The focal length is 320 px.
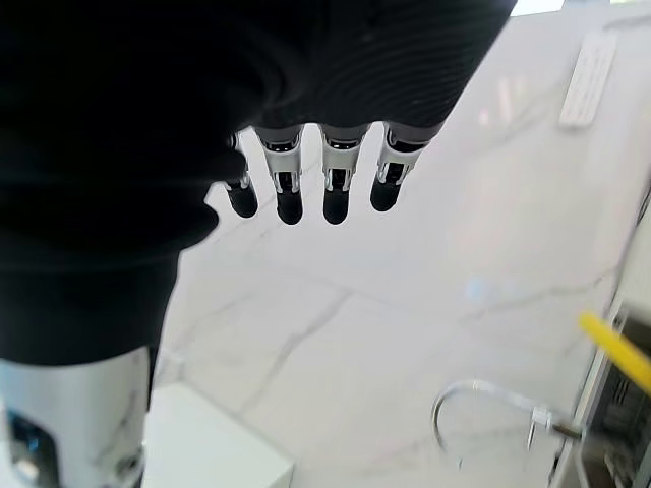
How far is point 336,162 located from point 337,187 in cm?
2.5

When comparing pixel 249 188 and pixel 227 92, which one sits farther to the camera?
pixel 249 188

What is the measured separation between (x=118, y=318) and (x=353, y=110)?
0.062 metres

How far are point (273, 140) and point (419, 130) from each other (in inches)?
2.19

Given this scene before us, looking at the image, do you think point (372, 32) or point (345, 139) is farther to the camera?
point (345, 139)

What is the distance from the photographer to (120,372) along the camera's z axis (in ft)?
0.184

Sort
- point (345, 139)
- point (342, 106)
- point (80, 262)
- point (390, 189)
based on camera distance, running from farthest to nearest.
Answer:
1. point (390, 189)
2. point (345, 139)
3. point (342, 106)
4. point (80, 262)

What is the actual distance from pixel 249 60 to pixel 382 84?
0.092 feet

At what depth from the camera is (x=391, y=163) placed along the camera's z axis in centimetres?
15.0

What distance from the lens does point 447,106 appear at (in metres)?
0.085

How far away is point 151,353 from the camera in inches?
2.40

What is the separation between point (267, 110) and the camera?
0.212ft

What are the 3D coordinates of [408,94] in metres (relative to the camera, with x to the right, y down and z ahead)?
(0.020, -0.034, 0.067)

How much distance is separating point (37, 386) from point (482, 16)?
93 millimetres

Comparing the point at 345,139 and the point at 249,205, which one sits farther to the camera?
the point at 249,205

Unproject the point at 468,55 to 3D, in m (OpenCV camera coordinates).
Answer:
(0.030, -0.039, 0.061)

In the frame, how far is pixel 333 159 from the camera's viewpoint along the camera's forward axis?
0.516ft

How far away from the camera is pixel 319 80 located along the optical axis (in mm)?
61

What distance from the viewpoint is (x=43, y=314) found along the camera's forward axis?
48 millimetres

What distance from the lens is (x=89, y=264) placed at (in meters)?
0.047

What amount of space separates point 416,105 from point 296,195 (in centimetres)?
11.8

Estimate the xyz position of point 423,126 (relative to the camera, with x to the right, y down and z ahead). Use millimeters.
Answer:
(33, -39, 93)

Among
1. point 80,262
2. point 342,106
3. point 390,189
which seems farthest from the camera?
point 390,189
